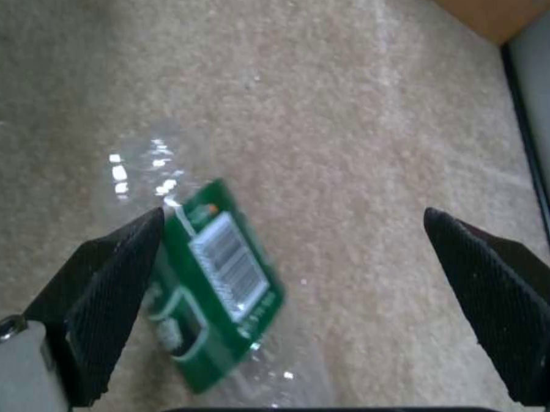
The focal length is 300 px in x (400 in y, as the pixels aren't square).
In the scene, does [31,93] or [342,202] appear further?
[342,202]

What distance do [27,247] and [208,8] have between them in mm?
182

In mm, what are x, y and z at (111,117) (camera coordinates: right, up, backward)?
(-105, 43, -188)

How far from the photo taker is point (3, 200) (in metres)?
0.15

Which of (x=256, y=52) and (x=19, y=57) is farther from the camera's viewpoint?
(x=256, y=52)

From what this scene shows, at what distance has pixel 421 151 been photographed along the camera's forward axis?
1.053 ft

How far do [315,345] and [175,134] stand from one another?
0.15m

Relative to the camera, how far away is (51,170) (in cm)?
16.5

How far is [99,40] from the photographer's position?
19.6cm

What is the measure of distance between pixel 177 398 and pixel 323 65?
0.24 meters

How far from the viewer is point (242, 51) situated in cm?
24.9

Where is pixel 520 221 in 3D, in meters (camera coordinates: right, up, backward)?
(0.307, -0.015, -0.375)

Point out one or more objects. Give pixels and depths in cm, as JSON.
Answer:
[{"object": "green plastic packet", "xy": [219, 285], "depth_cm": 15.0}]

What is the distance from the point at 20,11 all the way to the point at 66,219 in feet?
0.34

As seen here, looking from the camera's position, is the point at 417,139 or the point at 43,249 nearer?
the point at 43,249

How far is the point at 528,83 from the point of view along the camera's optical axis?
43.4cm

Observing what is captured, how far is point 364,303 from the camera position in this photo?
243mm

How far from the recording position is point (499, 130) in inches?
15.91
